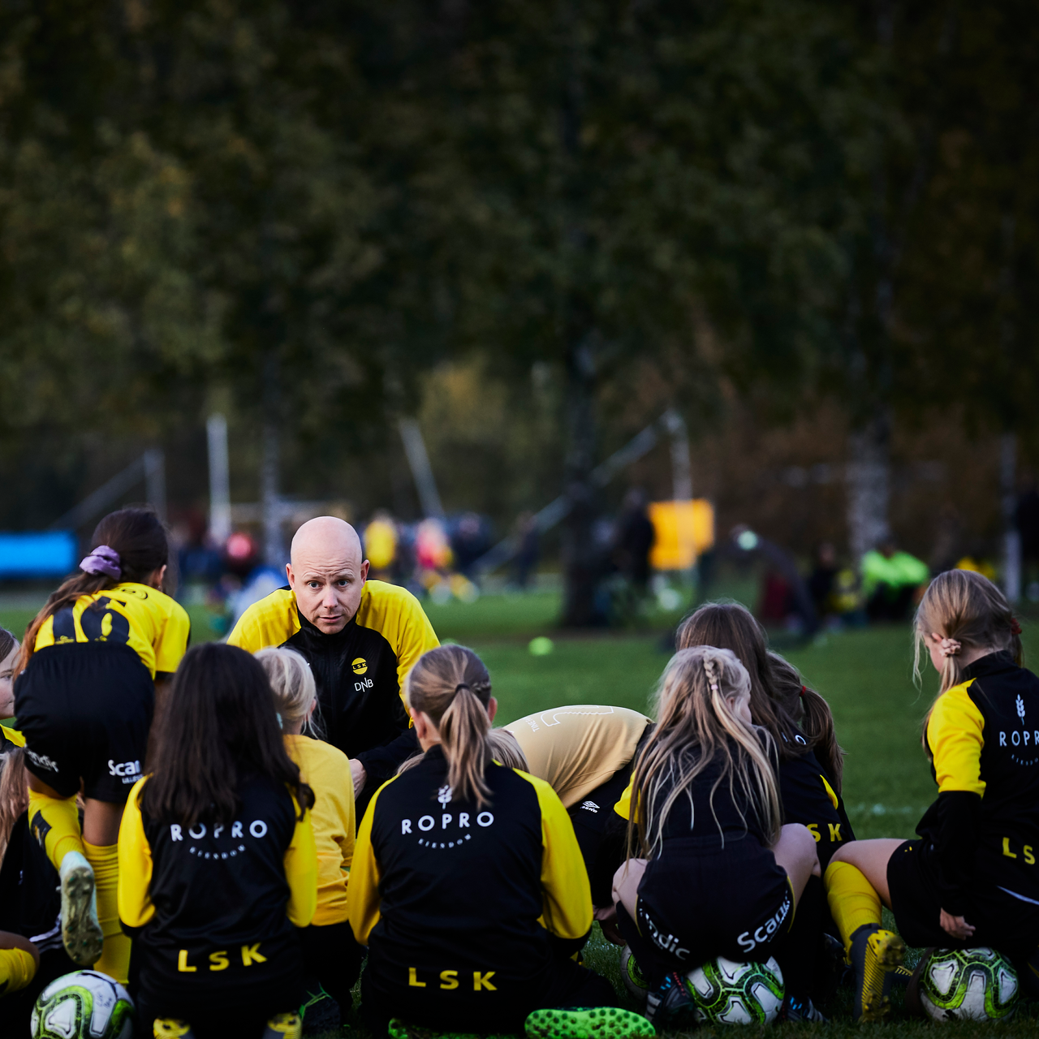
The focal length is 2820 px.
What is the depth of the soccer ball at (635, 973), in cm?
935.2
